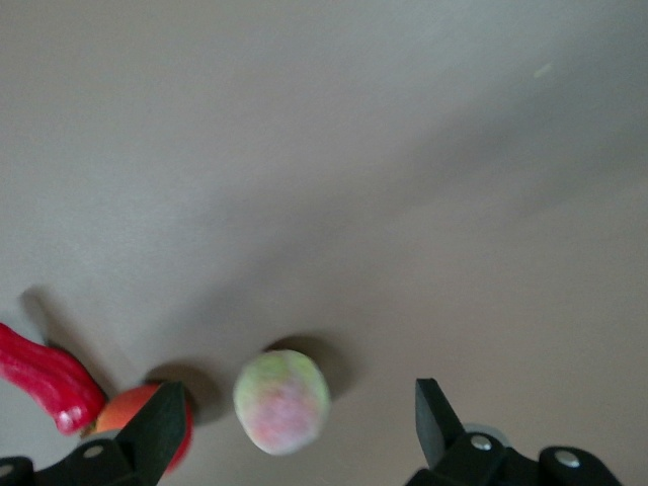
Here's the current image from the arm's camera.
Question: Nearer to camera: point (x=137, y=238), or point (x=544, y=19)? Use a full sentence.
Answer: Comparing point (x=137, y=238) and point (x=544, y=19), the smaller distance from the camera belongs to point (x=544, y=19).

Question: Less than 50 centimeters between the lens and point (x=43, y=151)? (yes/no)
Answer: Yes.

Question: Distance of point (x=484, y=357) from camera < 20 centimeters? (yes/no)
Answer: No.

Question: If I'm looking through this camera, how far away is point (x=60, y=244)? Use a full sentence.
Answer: Seen from the camera, point (x=60, y=244) lies at a depth of 31.5 centimeters.

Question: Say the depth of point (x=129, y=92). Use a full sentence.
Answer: Point (x=129, y=92) has a depth from the camera of 28.2 centimeters.

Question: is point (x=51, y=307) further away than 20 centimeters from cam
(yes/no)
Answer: Yes.

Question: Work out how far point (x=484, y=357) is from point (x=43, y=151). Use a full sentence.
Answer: The real-world distance between point (x=484, y=357) and point (x=43, y=151) is approximately 38.5 centimeters.

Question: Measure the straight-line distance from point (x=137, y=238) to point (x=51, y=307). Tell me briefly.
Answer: Straight-line distance, point (x=137, y=238) to point (x=51, y=307): 10.8 centimeters.

